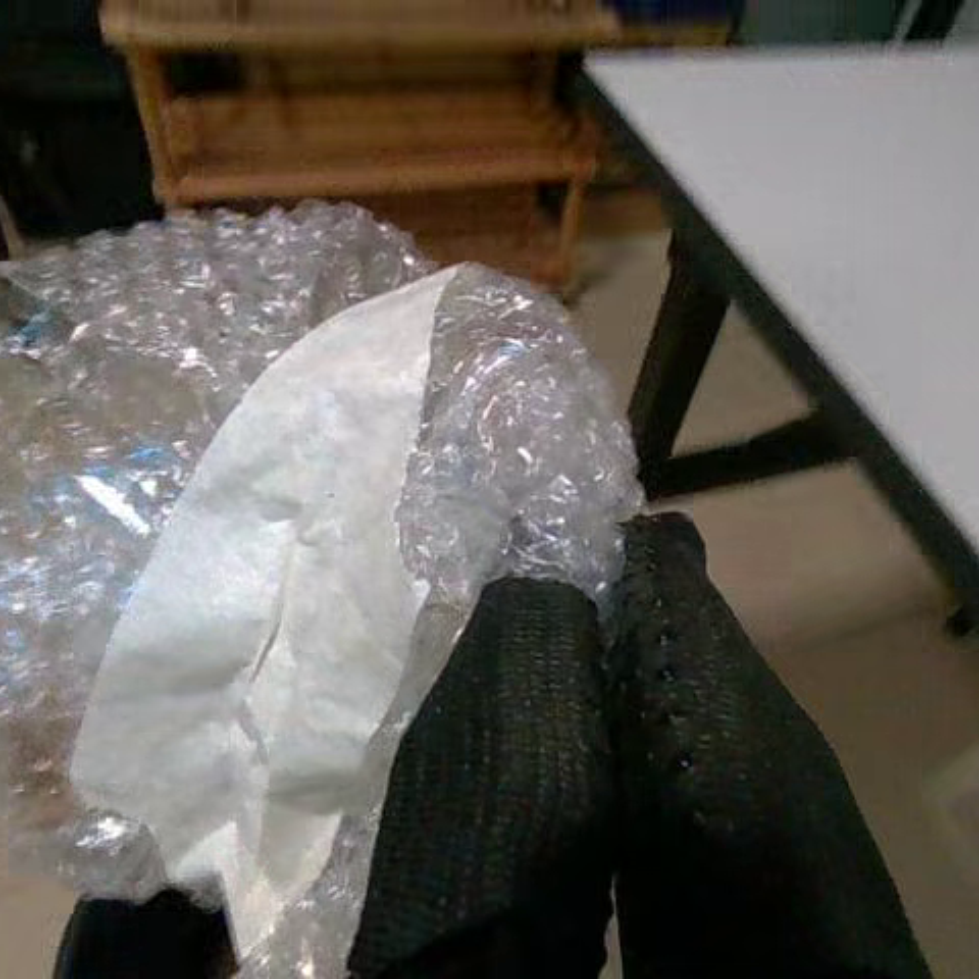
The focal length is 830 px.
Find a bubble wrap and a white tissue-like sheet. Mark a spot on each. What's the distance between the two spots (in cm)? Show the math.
Bubble wrap: pixel (523, 488), depth ≈ 9.3 cm
White tissue-like sheet: pixel (247, 682), depth ≈ 11.1 cm
Offset across the image ≈ 4.6 cm
Depth offset = 11.1 - 9.3 = 1.8 cm
Distance = sqrt(offset across the image^2 + depth offset^2) = sqrt(4.6^2 + 1.8^2) = 4.9 cm
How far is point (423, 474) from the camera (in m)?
0.10
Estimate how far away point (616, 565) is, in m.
0.09
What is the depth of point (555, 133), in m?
1.17
